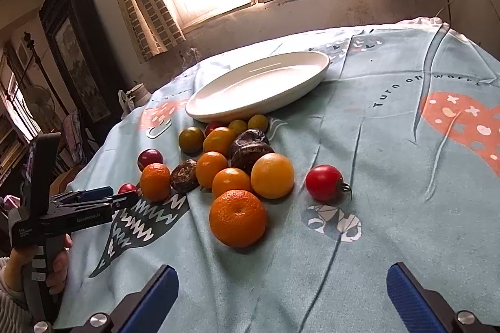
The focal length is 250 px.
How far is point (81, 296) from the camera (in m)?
0.197
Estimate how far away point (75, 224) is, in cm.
18.4
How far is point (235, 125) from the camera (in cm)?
30.9
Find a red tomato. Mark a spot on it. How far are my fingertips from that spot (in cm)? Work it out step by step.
Where the fingertips would meet: at (286, 263), depth ≈ 12.9 cm
Red tomato: at (325, 182), depth ≈ 19.2 cm
Ahead = object depth − fingertip depth = 19.2 − 12.9 = 6.3 cm
Right of the fingertips ≈ 3.1 cm
Down from the fingertips ≈ -4.6 cm
Total distance = √(ahead² + right² + down²) = √(6.3² + 3.1² + (-4.6)²) = 8.4 cm
